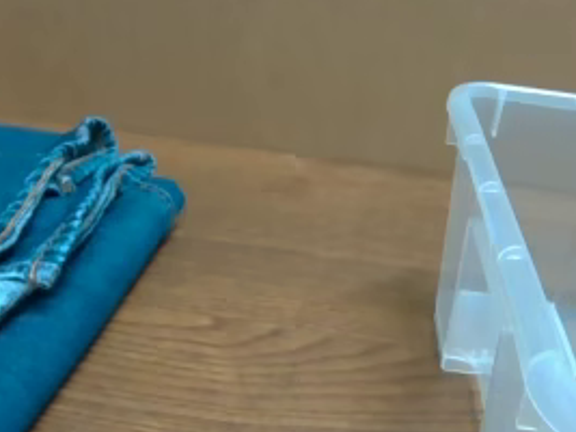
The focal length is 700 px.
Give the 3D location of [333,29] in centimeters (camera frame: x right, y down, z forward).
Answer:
(3.7, -15.1, 58.5)

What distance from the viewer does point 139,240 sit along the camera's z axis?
1.398 feet

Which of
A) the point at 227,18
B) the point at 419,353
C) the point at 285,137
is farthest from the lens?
the point at 285,137

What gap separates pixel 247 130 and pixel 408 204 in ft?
0.535

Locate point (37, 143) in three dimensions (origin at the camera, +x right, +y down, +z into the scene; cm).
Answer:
(-18.0, -5.1, 51.1)

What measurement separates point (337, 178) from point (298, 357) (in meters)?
0.244

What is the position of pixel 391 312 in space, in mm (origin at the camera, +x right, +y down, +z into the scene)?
(64, 60, 431)

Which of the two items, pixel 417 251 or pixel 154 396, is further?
pixel 417 251

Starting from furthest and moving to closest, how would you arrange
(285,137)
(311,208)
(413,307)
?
(285,137) → (311,208) → (413,307)

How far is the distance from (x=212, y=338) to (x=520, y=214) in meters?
0.194

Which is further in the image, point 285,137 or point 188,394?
point 285,137

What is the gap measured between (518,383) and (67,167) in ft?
1.092

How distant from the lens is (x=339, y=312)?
0.426 metres

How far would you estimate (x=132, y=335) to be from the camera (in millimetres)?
388

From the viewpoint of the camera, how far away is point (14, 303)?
0.320 meters

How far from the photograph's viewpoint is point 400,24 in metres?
0.577

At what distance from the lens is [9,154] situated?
488mm

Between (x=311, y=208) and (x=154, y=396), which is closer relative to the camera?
(x=154, y=396)

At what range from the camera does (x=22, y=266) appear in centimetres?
33.3

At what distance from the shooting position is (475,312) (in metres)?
0.365

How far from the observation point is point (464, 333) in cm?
37.7

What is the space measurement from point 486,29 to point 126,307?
14.22 inches

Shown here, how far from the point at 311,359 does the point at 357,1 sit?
1.040 ft
